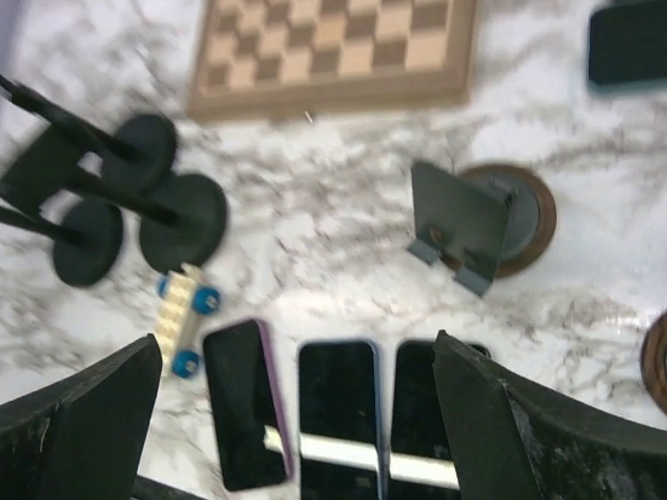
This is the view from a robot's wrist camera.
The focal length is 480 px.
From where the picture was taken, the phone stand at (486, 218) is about 278 mm away.
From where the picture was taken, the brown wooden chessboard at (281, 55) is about 456 mm away.
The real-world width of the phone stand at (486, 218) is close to 99 mm.
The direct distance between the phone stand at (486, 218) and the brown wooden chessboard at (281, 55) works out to 288 mm.
